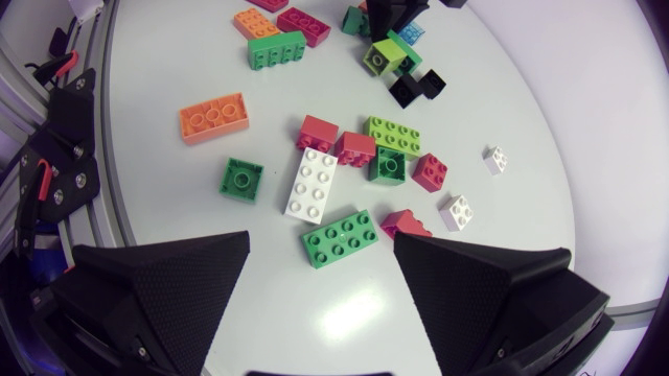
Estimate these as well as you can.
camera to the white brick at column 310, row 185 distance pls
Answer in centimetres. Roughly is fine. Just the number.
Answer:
20
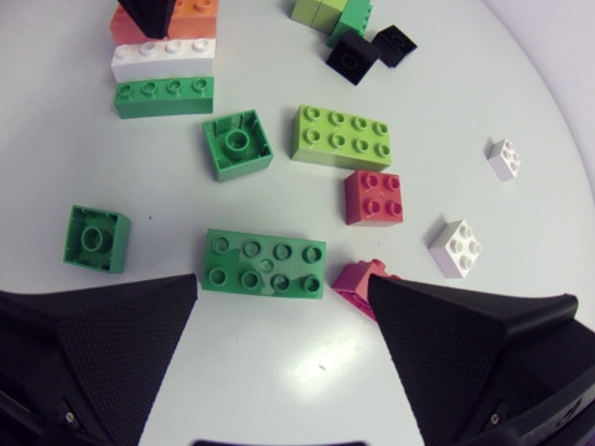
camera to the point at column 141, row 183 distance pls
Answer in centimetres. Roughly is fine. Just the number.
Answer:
15
